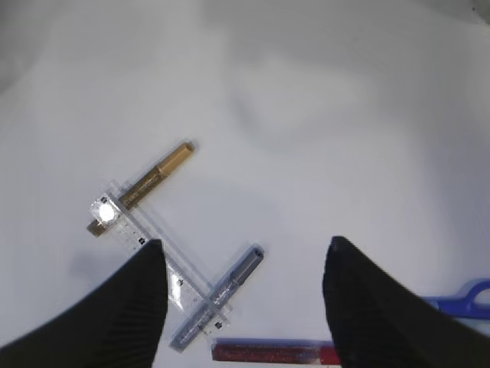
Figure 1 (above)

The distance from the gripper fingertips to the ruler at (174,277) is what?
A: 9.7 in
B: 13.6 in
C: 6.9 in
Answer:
A
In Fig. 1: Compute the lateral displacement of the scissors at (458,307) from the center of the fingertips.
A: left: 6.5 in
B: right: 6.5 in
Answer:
B
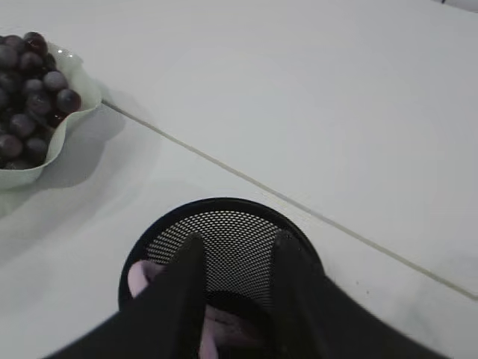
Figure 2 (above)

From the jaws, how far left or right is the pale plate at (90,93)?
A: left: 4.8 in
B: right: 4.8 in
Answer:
A
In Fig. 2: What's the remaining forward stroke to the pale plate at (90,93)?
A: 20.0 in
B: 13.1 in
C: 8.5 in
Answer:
C
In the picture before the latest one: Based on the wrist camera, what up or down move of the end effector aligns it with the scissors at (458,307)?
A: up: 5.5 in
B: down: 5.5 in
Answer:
B
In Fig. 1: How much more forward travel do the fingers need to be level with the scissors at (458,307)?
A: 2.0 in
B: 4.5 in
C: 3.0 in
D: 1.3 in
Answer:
B
